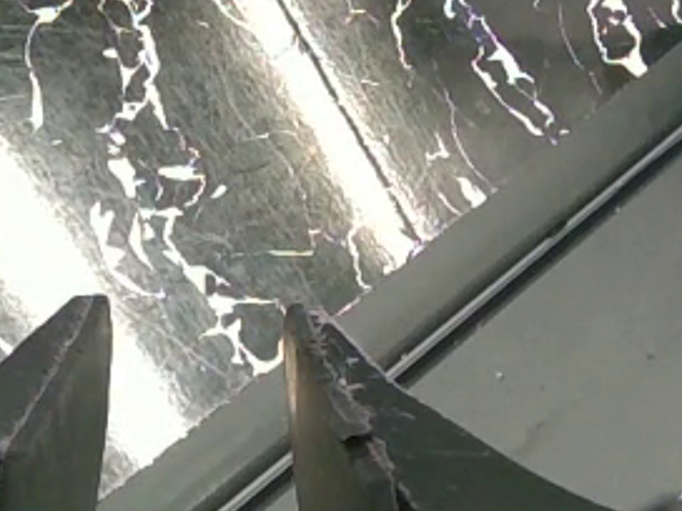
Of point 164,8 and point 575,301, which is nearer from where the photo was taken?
point 164,8

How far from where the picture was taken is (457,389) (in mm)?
395

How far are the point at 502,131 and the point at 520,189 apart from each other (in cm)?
2.5

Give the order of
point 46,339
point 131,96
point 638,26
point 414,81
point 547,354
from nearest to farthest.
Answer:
point 46,339
point 131,96
point 414,81
point 547,354
point 638,26

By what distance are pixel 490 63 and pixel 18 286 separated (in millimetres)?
211

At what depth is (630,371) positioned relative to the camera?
1.427 ft

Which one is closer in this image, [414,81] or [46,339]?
[46,339]

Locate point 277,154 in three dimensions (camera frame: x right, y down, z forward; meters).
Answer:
(-0.024, -0.038, 0.361)

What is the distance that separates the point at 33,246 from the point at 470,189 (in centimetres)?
17.7

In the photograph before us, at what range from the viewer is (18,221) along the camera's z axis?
31.4 cm

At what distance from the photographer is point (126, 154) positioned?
33.2 cm

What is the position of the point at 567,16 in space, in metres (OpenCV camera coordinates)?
(0.096, -0.103, 0.427)

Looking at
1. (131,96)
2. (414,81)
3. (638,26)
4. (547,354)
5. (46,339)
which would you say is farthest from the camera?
(638,26)

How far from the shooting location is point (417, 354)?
38.9 centimetres

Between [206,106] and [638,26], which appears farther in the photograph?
[638,26]

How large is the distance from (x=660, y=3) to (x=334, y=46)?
16.9 centimetres

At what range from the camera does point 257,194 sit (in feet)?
1.170

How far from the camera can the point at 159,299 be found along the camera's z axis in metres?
0.338

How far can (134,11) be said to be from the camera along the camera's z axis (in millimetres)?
334

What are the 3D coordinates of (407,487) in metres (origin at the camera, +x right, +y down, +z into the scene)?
(0.005, 0.018, 0.079)

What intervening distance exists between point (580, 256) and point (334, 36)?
142mm

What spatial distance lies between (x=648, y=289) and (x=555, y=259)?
0.050 m

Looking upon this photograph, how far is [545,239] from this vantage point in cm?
42.1
